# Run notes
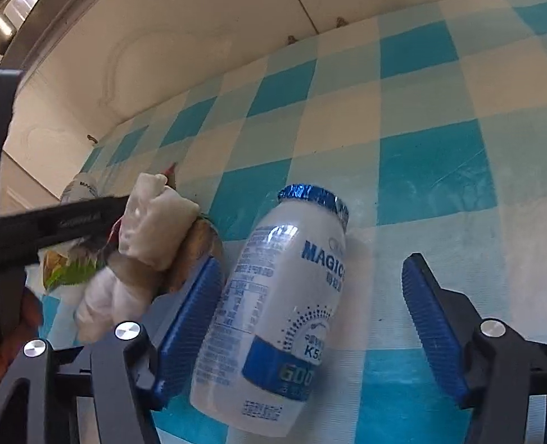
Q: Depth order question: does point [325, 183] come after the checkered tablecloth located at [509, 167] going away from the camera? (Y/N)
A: Y.
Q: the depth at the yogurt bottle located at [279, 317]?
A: 0.108 m.
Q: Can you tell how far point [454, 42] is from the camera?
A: Close to 0.186 m.
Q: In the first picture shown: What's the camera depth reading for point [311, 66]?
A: Maybe 0.261 m.
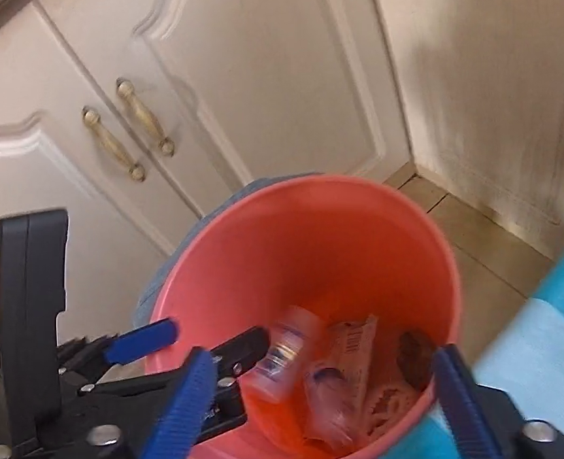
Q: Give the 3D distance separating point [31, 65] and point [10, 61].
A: Around 0.027 m.
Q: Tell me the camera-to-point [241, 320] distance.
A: The depth is 0.368 m.
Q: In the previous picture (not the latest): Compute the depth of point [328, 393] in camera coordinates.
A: Somewhere near 0.121 m.
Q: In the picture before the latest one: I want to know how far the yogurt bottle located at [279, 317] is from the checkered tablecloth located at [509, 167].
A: Straight line: 0.116 m.
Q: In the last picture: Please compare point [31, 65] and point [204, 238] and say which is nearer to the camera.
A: The nearer one is point [204, 238].
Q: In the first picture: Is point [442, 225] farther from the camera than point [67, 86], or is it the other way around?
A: point [67, 86]
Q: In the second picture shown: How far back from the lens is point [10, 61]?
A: Point [10, 61] sits about 0.346 m away.
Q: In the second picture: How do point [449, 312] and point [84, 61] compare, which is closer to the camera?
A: Point [449, 312] is in front.
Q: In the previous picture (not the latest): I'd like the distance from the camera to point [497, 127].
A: It's roughly 0.139 m from the lens.
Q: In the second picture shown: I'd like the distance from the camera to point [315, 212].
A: The depth is 0.324 m.
